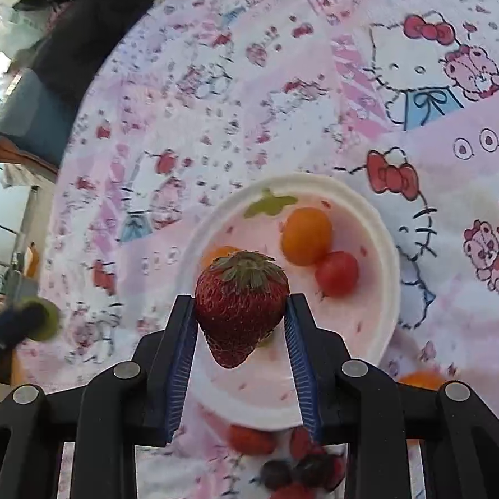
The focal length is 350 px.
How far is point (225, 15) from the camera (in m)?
0.487
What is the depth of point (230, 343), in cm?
11.8
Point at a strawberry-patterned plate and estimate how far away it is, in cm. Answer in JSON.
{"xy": [253, 394], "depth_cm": 23.7}
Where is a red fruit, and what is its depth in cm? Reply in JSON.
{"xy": [337, 275], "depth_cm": 22.5}
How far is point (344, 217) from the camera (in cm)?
24.9
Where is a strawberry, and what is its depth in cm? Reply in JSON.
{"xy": [243, 290], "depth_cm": 11.1}
